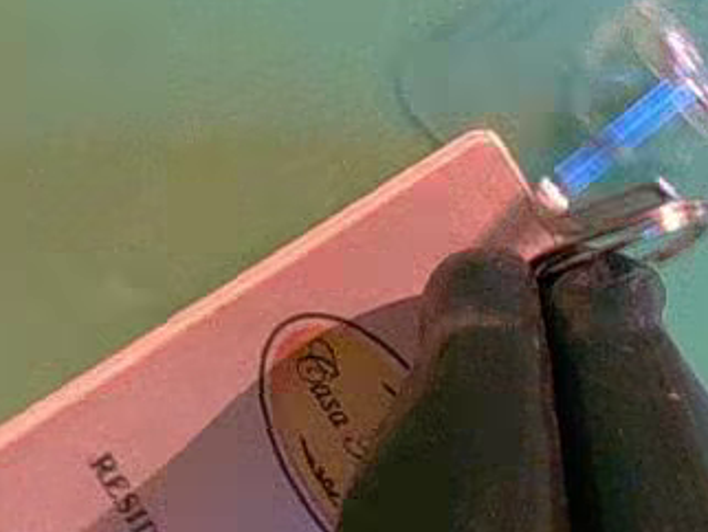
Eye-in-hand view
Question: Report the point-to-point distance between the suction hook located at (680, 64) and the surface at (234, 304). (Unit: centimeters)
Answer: 6.4 centimetres

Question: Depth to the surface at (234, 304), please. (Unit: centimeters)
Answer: 11.2 centimetres

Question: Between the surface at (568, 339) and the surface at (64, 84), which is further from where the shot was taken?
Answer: The surface at (64, 84)

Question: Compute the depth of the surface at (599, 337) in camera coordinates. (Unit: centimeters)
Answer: 7.7 centimetres

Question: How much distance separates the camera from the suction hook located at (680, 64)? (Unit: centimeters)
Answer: 10.9 centimetres

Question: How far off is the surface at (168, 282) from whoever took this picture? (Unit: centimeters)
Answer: 11.7 centimetres

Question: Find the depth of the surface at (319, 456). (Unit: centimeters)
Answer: 11.2 centimetres

